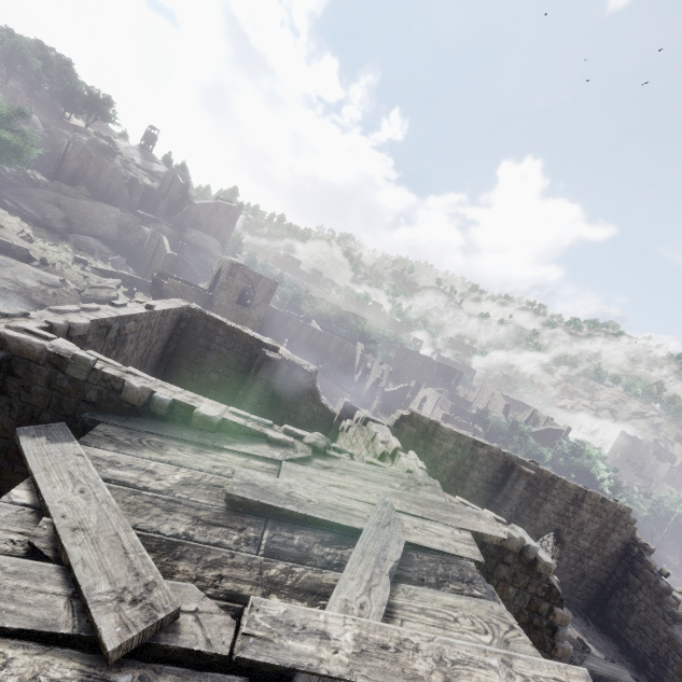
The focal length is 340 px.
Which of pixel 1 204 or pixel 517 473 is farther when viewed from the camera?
pixel 1 204

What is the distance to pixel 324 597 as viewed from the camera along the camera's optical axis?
4.49 metres

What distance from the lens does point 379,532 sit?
558cm

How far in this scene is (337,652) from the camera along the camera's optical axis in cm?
375

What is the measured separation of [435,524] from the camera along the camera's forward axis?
6.34 meters

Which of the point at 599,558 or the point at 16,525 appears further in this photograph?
the point at 599,558

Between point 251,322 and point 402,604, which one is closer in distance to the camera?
point 402,604

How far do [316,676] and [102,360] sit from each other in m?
6.58

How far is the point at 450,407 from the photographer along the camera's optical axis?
225ft

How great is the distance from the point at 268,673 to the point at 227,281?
124 feet

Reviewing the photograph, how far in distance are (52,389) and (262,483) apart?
455cm

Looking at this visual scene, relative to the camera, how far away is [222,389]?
16543 millimetres

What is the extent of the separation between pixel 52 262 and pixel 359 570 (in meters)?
45.3

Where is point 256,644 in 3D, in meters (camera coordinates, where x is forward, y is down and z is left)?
(3.61, 3.18, 0.88)

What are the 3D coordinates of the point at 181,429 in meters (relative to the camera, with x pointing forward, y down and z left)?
(6.91, 1.77, 3.19)

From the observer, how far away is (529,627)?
342 inches

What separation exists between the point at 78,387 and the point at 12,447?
178 centimetres

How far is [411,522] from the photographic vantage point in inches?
243

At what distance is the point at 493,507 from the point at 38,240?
53.8 m

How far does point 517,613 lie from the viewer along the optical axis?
28.2 feet

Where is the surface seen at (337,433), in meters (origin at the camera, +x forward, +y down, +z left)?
(17.08, 4.60, 0.16)

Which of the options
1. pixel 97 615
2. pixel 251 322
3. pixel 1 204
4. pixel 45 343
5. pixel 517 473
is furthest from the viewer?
pixel 1 204

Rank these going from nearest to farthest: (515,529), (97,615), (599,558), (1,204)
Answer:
(97,615) < (515,529) < (599,558) < (1,204)
